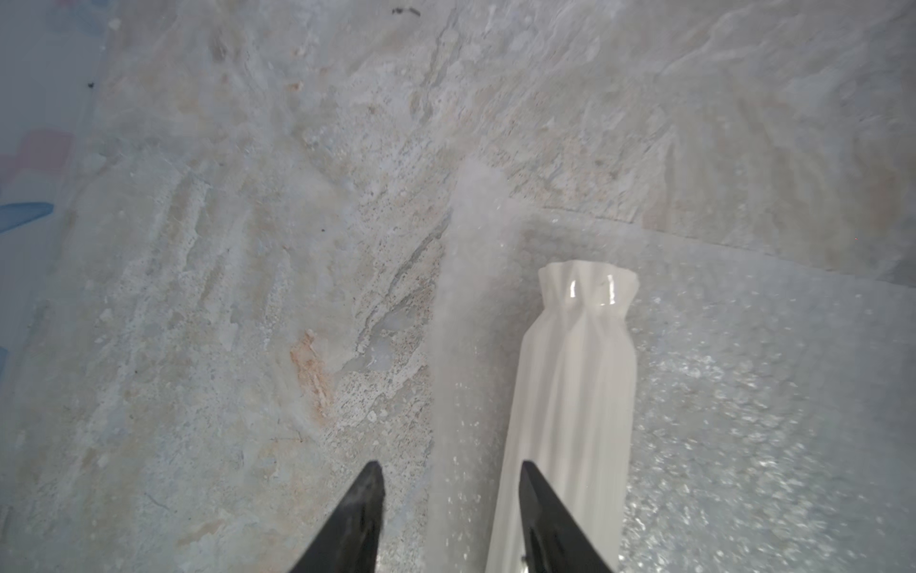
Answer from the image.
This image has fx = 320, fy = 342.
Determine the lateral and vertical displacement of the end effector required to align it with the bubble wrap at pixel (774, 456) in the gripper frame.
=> 19.7 cm right, 8.4 cm down
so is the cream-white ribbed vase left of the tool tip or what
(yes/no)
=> no
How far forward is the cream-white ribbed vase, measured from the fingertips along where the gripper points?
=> 5.5 cm
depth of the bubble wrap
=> 19.5 cm
